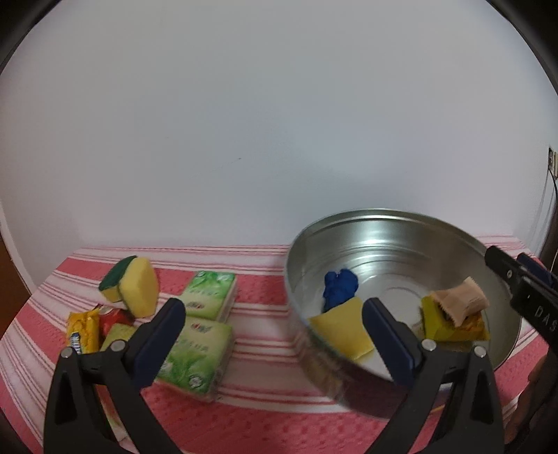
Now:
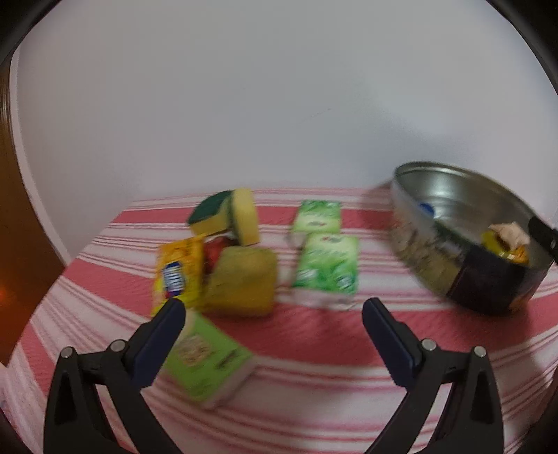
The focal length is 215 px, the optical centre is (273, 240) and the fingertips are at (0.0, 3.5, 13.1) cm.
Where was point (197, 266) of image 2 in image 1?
[91, 339]
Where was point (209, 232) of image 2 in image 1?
[112, 300]
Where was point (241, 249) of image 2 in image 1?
[125, 327]
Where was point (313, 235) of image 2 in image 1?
[187, 319]
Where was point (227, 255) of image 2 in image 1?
[113, 332]
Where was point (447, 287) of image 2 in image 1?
[334, 392]
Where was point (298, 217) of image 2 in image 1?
[184, 293]
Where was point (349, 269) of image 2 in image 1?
[204, 368]
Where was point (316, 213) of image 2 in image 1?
[201, 291]
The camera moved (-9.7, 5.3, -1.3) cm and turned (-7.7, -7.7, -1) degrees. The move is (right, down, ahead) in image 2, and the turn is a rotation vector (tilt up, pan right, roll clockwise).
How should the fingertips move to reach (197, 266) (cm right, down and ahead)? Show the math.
Same point in image 1: (91, 339)
Lens distortion: too large to triangulate
Estimated depth ≈ 19.3 cm
Right of the camera ≈ -7.1 cm
Down from the camera ≈ 2.4 cm
From the fingertips = (right, down, depth) − fingertips = (-7.1, 2.4, 19.3) − (0.0, 3.5, 13.1) = (-7.1, -1.1, 6.2) cm
Between the fingers? no
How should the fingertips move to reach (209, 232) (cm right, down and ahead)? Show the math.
Same point in image 1: (112, 300)
Lens distortion: too large to triangulate
Estimated depth ≈ 25.0 cm
Right of the camera ≈ -7.7 cm
Down from the camera ≈ -1.0 cm
From the fingertips = (right, down, depth) − fingertips = (-7.7, -1.0, 25.0) − (0.0, 3.5, 13.1) = (-7.7, -4.5, 11.9) cm
Between the fingers? no
